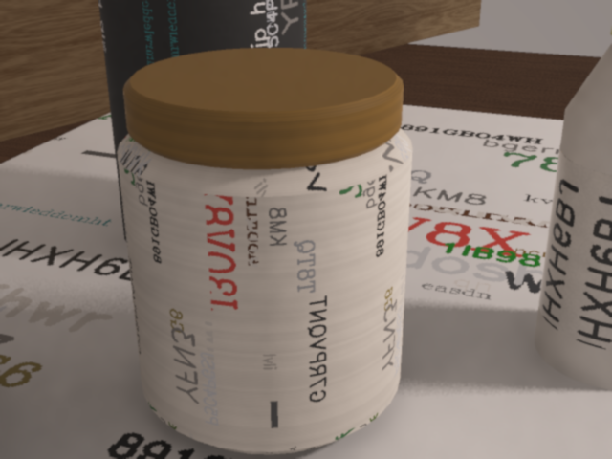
<question>distance the jar at [267, 243] and point [220, 19]
In millimetres, please.</question>
<answer>That's roughly 135 millimeters.</answer>
<question>Depth reading at point [272, 235], in millimetres?</question>
<answer>The camera is 200 millimeters from point [272, 235].</answer>
<question>Measure how much further back point [436, 435] is relative to the jar at [267, 243]. In millimetres, please.</question>
<answer>Roughly 43 millimeters farther from the camera.</answer>
<question>For the log: distance between point [291, 258] and point [272, 235], in millimetres?</question>
<answer>Looks like 8 millimeters.</answer>
<question>Less than 470 millimeters between the lens and point [474, 392]? (yes/no)</question>
<answer>Yes</answer>
<question>does point [291, 258] exceed 400 millimeters in distance from the camera
(yes/no)</question>
<answer>No</answer>
